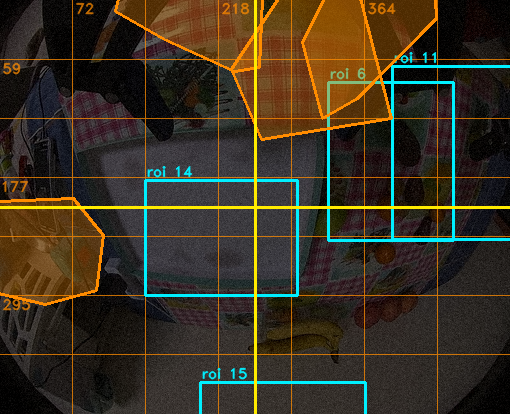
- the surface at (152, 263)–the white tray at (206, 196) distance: 18.8cm
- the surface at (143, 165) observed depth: 20.9cm
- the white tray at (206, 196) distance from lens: 23.1cm
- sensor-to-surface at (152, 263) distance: 30.2cm
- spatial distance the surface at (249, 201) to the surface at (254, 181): 2.9cm
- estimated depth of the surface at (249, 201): 23.5cm
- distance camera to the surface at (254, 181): 22.0cm
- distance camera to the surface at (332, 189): 22.9cm
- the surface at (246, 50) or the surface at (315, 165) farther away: the surface at (315, 165)
